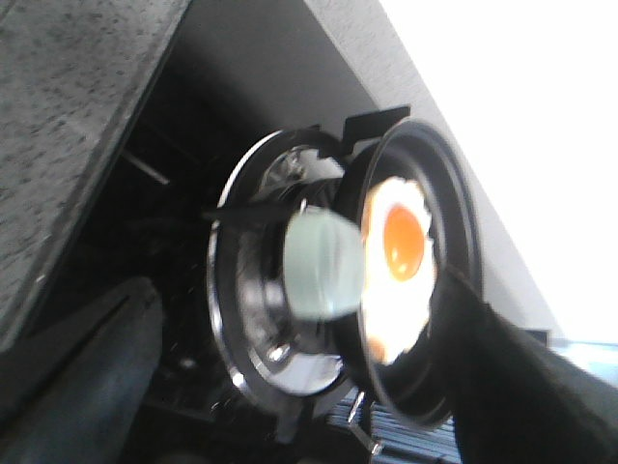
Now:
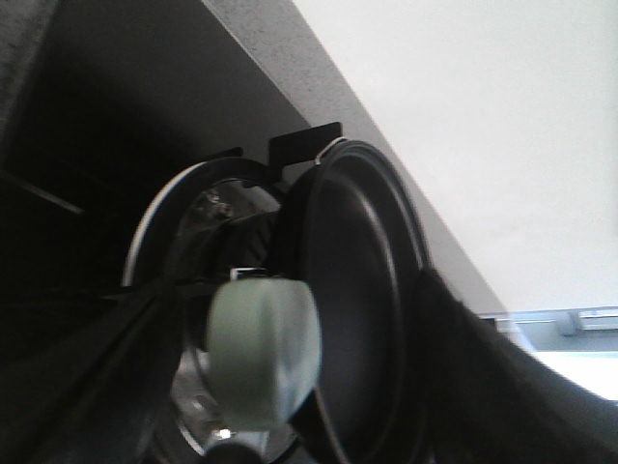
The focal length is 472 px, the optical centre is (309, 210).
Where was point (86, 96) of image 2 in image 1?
[206, 64]
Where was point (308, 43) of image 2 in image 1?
[391, 40]
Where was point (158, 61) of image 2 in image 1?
[262, 43]
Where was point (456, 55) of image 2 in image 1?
[533, 62]
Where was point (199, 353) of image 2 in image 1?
[266, 282]
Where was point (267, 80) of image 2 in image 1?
[350, 70]
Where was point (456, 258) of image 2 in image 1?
[518, 269]
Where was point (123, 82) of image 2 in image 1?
[233, 57]
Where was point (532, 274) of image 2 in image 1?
[600, 297]
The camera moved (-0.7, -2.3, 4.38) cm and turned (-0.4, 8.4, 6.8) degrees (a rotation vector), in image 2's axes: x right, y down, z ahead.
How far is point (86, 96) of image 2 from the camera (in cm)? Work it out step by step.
Same point in image 1: (206, 64)
Lens distortion: small
With the camera's turn undone = (206, 64) rotated by (0.4, -8.4, -6.8) degrees = (112, 72)
Parallax in x = 112 - 86 = 26 px
Pixels from centre = 112 - 309 = -197 px
Depth = (focal length × move right - pixels from centre × move ahead) / parallax = (472 × (-0.7) - (-197) × 4.38) / 26 = (-330.4 - (-862.86)) / 26 = 532.46 / 26 = 20.5 cm
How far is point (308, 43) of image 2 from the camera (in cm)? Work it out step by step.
Same point in image 1: (391, 40)
Lens distortion: small
With the camera's turn undone = (391, 40) rotated by (0.4, -8.4, -6.8) degrees = (301, 34)
Parallax in y = 34 - 43 = -9 px, too small to triangulate
Depth ≈ 42.0 cm
